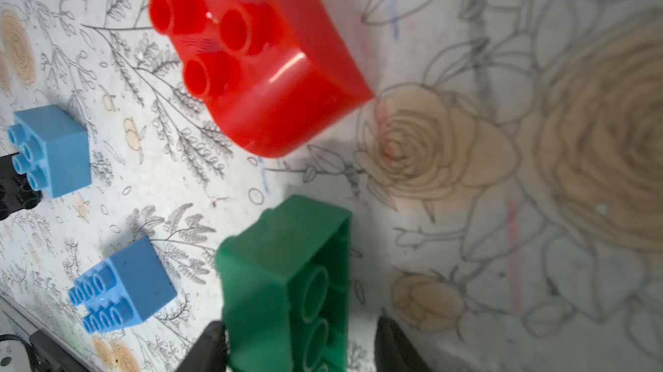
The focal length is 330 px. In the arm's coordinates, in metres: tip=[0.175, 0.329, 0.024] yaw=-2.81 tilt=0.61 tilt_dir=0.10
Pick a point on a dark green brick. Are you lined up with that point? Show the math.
Dark green brick: at (288, 304)
Going straight down, the gripper lands at: (303, 338)
Error right in the picture: about 0.005 m, ignoring height (the point only appears left of the landing spot because of the viewpoint)
Error up in the picture: about 0.025 m
Picture right, in the arm's axes = (cos(yaw), sin(yaw)) = (cos(-2.81), sin(-2.81)) = (-0.946, -0.326)
Picture up, in the arm's axes = (-sin(yaw), cos(yaw)) = (0.326, -0.946)
Move = error right * picture right + error up * picture up = 0.005 * (-0.946, -0.326) + 0.025 * (0.326, -0.946) = (0.003, -0.025) m
Target = tip + move = (0.175, 0.329) + (0.003, -0.025) = (0.178, 0.304) m
Distance to move = sqrt(0.003^2 + (-0.025)^2) = 0.025 m
Lined up (within 0.02 m)? 0.025 >= 0.02, so no
